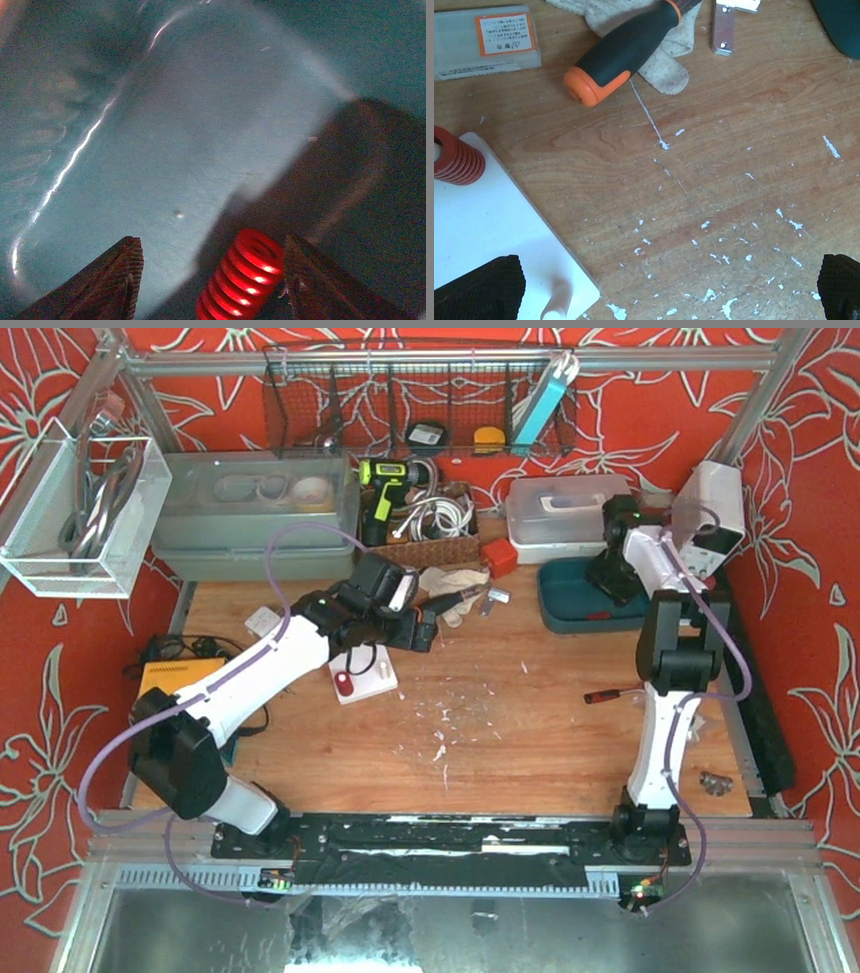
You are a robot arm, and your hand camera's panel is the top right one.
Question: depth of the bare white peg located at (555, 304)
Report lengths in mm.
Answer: 180 millimetres.

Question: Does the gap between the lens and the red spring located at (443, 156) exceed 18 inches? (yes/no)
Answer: No.

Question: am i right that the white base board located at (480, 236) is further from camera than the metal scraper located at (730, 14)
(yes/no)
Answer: No.

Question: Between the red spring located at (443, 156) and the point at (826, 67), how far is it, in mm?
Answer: 350 millimetres.

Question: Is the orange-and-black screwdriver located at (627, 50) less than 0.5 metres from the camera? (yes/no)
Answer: Yes.

